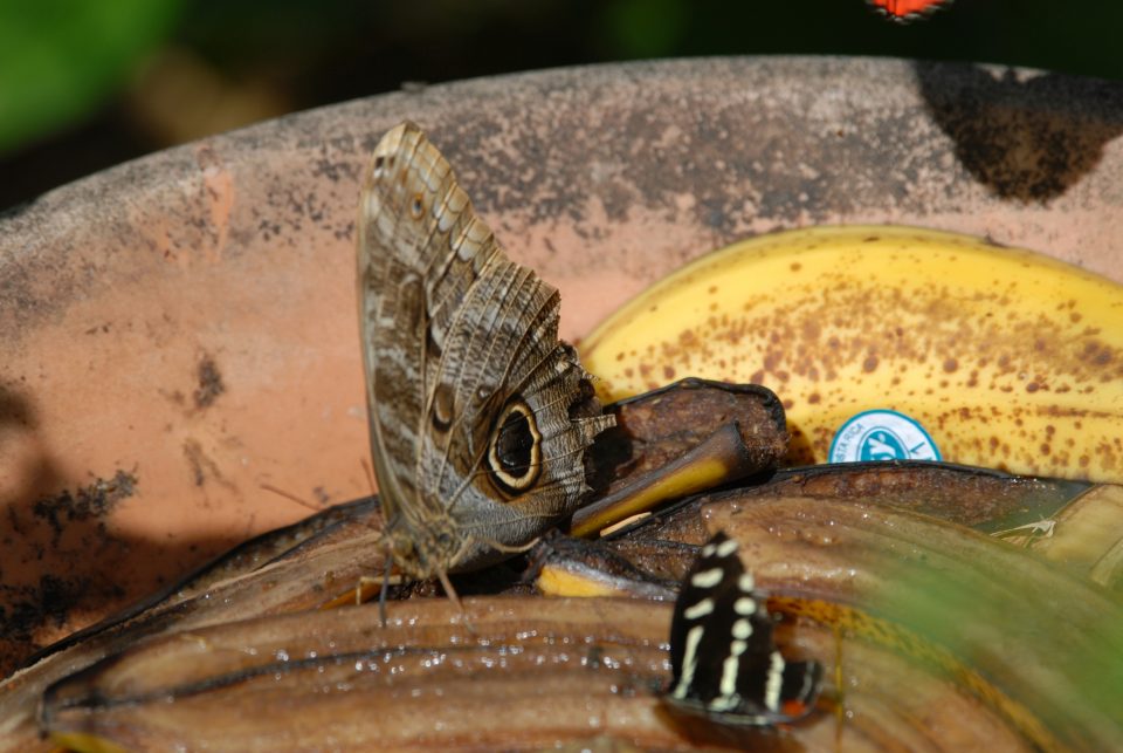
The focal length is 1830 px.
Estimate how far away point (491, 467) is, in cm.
31.7
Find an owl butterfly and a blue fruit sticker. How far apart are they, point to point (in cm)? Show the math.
Owl butterfly: at (460, 371), depth: about 31.0 cm
Blue fruit sticker: at (882, 438), depth: about 34.1 cm
Offset across the image: about 7.8 cm
Depth offset = 34.1 - 31.0 = 3.1 cm
Distance = sqrt(offset across the image^2 + depth offset^2) = sqrt(7.8^2 + 3.1^2) = 8.4 cm
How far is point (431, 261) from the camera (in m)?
0.302
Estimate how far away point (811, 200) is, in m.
0.367
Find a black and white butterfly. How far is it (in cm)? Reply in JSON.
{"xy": [734, 648], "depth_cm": 26.6}
